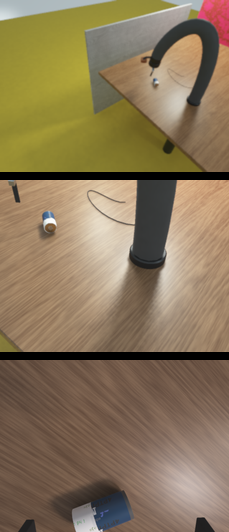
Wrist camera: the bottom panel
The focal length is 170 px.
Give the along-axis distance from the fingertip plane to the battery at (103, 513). Roughly 73 millimeters.
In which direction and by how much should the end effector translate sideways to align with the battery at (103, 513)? Around 12 millimeters left.
